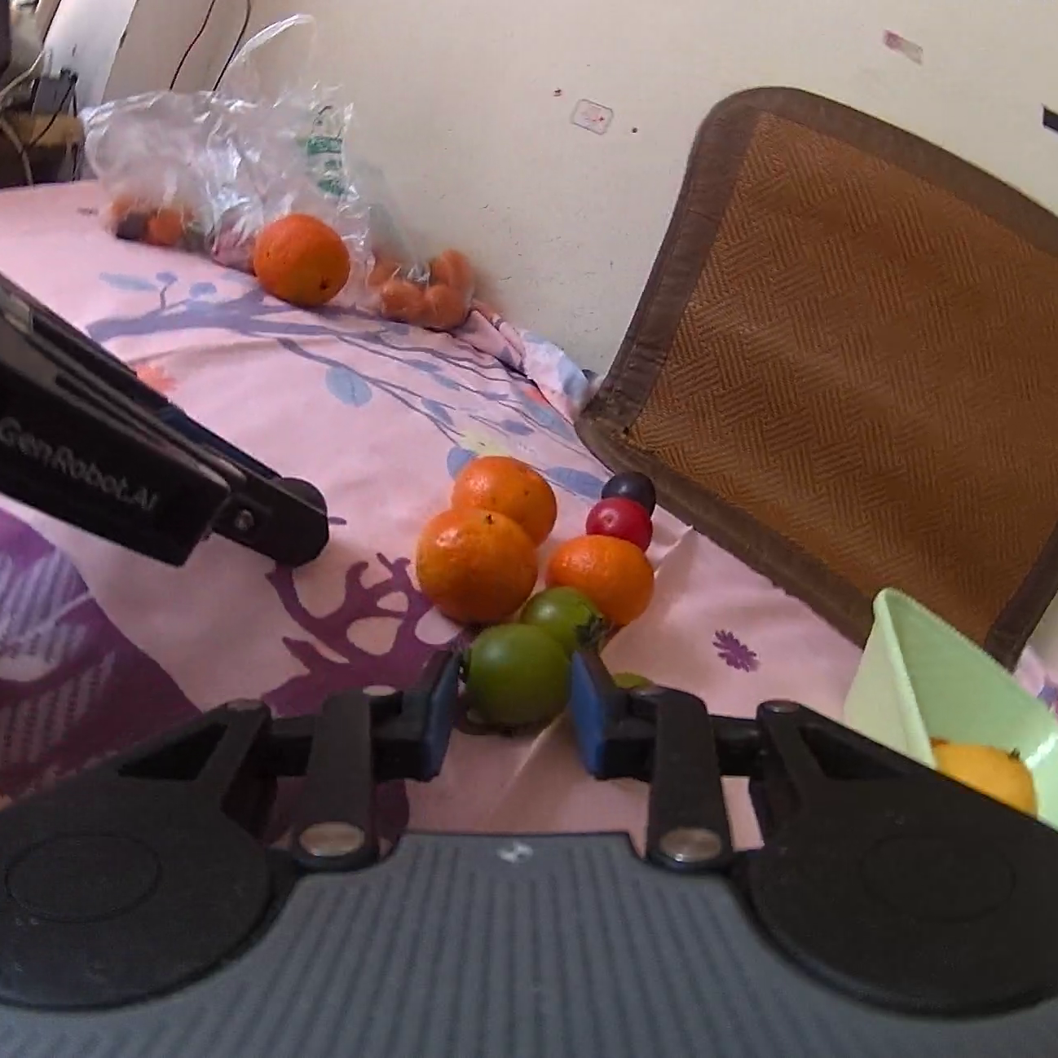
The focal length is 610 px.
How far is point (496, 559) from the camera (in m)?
0.18
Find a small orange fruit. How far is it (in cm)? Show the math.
Pixel: (504, 486)
Edges: (460, 472), (556, 515)
Size in pixels = sqrt((556 - 460)^2 + (515 - 472)^2) = 105 px
Actual size ≈ 4.0 cm
Depth = focal length * actual size / size in pixels = 610 * 4.0 / 105 = 23.2 cm
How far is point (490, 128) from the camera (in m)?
0.45
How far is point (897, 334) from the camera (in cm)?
33.7
